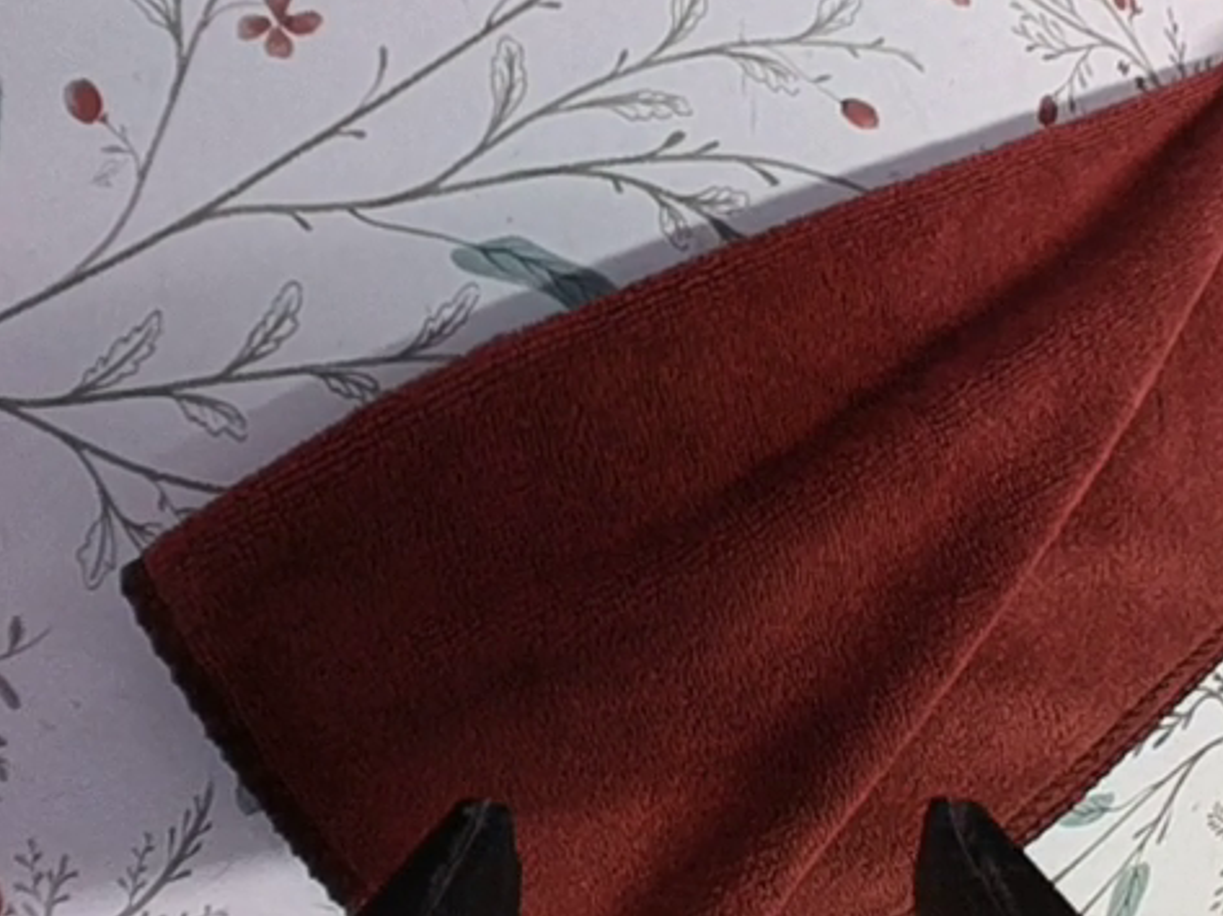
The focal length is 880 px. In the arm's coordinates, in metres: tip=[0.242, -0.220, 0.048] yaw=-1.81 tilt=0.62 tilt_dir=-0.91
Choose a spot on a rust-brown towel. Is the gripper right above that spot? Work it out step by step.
Rust-brown towel: at (870, 513)
Spot straight below the gripper: (613, 730)
Offset right in the picture ≈ 0.044 m
Offset up in the picture ≈ 0.033 m
Picture right, in the arm's axes = (cos(yaw), sin(yaw)) = (cos(-1.81), sin(-1.81)) = (-0.237, -0.972)
Picture up, in the arm's axes = (-sin(yaw), cos(yaw)) = (0.972, -0.237)
Move = offset right × picture right + offset up × picture up = 0.044 × (-0.237, -0.972) + 0.033 × (0.972, -0.237) = (0.022, -0.051) m
Target = tip + move = (0.242, -0.220) + (0.022, -0.051) = (0.264, -0.271) m
Length of the move = √(0.022² + (-0.051)²) = 0.056 m
Lined up (within 0.02 m)? 0.056 ≥ 0.02, so no
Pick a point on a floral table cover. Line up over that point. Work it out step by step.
Floral table cover: at (301, 91)
Spot straight below the gripper: (613, 730)
Offset right in the picture ≈ -0.050 m
Offset up in the picture ≈ 0.098 m
Picture right, in the arm's axes = (cos(yaw), sin(yaw)) = (cos(-1.81), sin(-1.81)) = (-0.237, -0.972)
Picture up, in the arm's axes = (-sin(yaw), cos(yaw)) = (0.972, -0.237)
Move = offset right × picture right + offset up × picture up = -0.050 × (-0.237, -0.972) + 0.098 × (0.972, -0.237) = (0.107, 0.025) m
Target = tip + move = (0.242, -0.220) + (0.107, 0.025) = (0.349, -0.195) m
Length of the move = √(0.107² + 0.025²) = 0.110 m
Lined up before moving (within 0.02 m)? 0.110 ≥ 0.02, so no
